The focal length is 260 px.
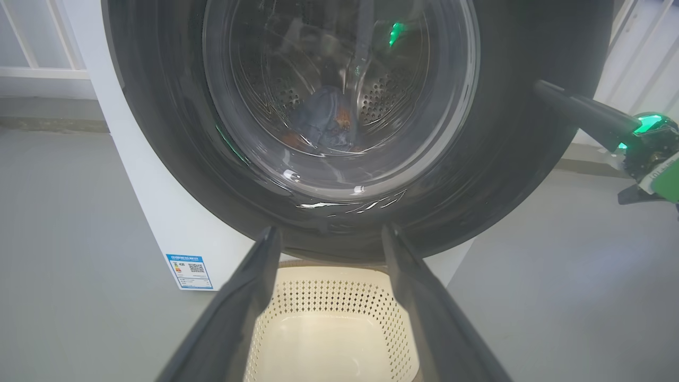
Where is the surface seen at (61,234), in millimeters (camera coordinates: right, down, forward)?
(-721, 126, 636)

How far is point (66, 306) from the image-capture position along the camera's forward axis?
19.77 inches

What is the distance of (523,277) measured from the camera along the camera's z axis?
0.69m

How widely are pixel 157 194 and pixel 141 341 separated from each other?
0.993 feet

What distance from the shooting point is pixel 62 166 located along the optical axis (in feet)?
2.61

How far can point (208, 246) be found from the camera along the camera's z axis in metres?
0.47

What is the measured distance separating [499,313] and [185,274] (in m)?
0.69

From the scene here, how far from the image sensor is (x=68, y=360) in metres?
0.43

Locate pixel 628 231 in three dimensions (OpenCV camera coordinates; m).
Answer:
(1.083, 0.170, 0.912)

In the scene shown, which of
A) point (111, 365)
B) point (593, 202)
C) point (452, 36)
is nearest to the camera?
point (452, 36)

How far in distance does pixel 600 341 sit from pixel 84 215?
1330mm

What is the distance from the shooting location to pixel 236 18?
292 mm

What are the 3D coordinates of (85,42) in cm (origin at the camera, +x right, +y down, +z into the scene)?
(-29.2, -16.5, 27.8)

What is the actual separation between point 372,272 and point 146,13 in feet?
1.61

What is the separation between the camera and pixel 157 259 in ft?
2.02

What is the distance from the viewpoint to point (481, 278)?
0.67 meters

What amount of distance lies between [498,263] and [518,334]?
0.21 meters

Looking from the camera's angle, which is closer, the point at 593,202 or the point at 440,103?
the point at 440,103

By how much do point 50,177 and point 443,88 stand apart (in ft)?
3.65

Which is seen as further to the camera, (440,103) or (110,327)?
(110,327)

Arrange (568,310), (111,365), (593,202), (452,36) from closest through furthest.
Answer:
(452,36), (111,365), (568,310), (593,202)

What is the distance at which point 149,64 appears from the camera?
0.856 ft

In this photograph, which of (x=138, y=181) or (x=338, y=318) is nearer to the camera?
(x=138, y=181)
